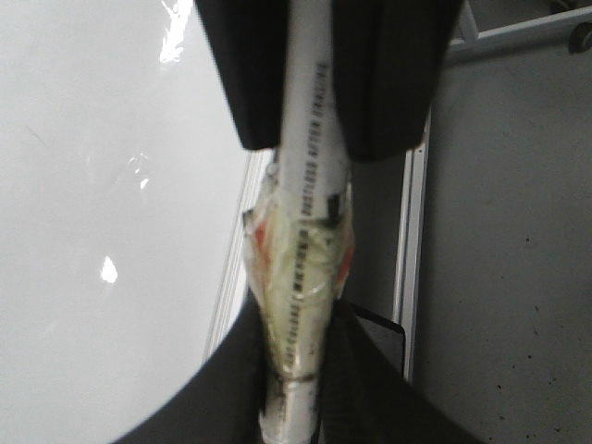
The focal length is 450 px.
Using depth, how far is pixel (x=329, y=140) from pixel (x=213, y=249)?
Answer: 222 mm or so.
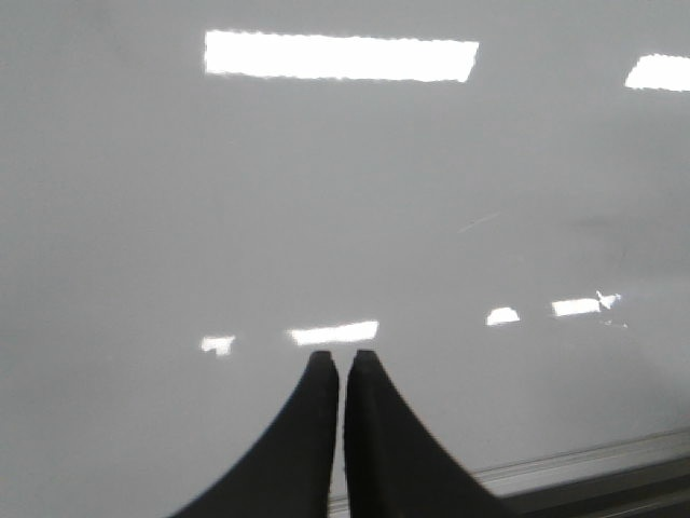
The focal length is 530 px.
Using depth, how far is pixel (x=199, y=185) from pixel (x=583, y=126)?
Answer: 290 mm or so.
